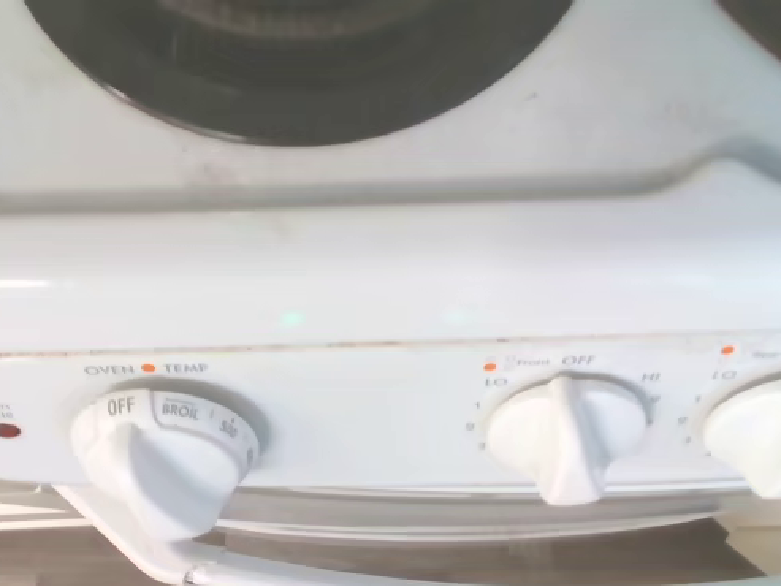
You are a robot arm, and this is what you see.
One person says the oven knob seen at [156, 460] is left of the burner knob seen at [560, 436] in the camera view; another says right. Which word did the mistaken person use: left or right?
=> right
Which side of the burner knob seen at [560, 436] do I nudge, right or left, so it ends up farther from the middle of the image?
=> left
